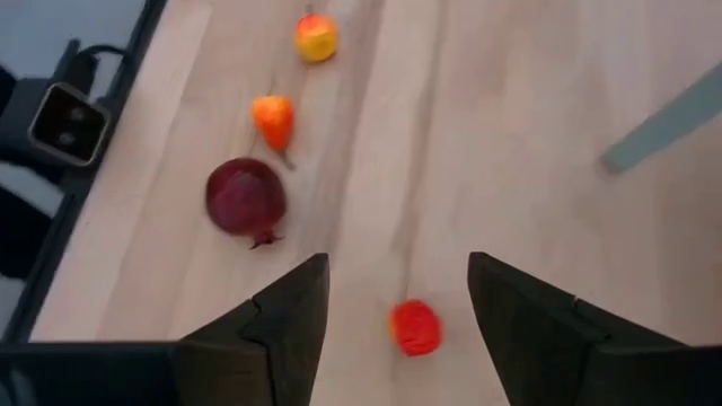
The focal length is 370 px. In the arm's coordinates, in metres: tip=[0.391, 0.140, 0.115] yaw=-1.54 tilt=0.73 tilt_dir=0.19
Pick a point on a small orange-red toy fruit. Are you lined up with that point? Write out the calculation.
Small orange-red toy fruit: at (414, 320)
Where the gripper would land, going straight down: (407, 301)
Offset right in the picture ≈ 0.004 m
Offset up in the picture ≈ -0.010 m
Picture right, in the arm's axes = (cos(yaw), sin(yaw)) = (cos(-1.54), sin(-1.54)) = (0.031, -1.000)
Picture up, in the arm's axes = (-sin(yaw), cos(yaw)) = (1.000, 0.031)
Move = offset right · picture right + offset up · picture up = 0.004 · (0.031, -1.000) + (-0.010) · (1.000, 0.031) = (-0.010, -0.004) m
Target = tip + move = (0.391, 0.140) + (-0.010, -0.004) = (0.381, 0.136) m
Distance to move = √((-0.010)² + (-0.004)²) = 0.011 m
Lined up (within 0.02 m)? 0.011 < 0.02, so yes
